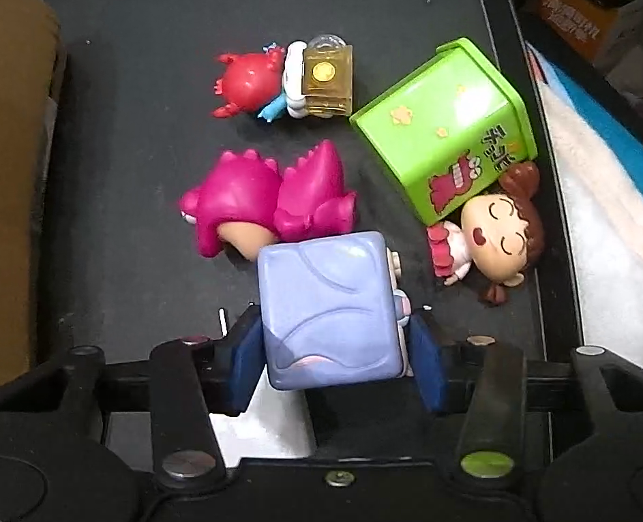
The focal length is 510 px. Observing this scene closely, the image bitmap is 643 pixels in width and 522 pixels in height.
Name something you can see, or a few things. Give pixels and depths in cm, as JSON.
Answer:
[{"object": "brown-haired doll", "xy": [496, 234], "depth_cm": 16.7}]

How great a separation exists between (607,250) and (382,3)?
157 millimetres

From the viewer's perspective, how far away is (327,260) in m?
0.136

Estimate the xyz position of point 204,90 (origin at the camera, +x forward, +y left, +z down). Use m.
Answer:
(0.234, 0.058, -0.082)

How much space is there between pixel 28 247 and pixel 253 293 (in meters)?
0.104

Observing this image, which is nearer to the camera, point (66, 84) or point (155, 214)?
point (155, 214)

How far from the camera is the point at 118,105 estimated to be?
0.243 m

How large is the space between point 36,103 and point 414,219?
184 mm

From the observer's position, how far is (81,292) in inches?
8.90

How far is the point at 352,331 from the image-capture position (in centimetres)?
13.0

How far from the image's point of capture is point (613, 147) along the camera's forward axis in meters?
0.194

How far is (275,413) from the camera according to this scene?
18.1 cm

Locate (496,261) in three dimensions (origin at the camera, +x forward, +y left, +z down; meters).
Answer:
(0.169, -0.060, 0.001)

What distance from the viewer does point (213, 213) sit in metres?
0.185

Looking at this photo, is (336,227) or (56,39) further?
(56,39)

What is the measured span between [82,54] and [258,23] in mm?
111

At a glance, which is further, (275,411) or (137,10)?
(137,10)

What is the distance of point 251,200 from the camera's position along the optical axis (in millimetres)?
184
